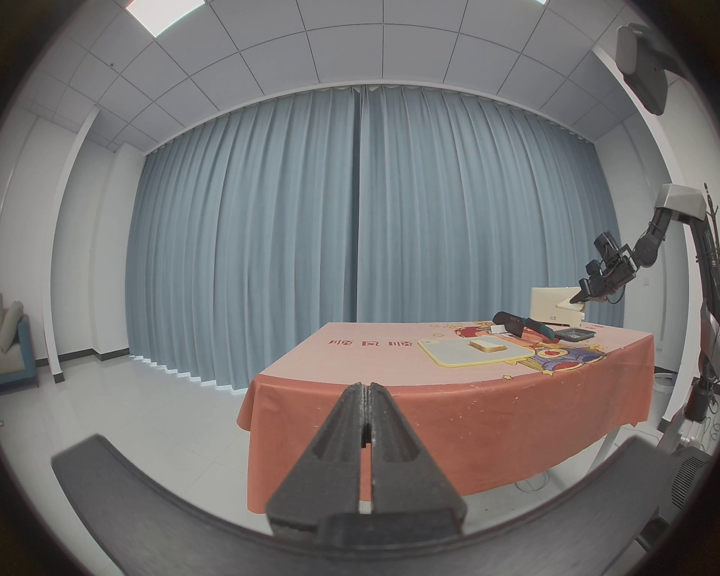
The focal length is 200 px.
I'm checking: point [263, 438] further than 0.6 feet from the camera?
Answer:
yes
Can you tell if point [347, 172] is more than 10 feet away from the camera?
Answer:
no
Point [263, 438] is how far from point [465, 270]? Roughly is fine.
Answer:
5 feet
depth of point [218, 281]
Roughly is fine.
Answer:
5 feet
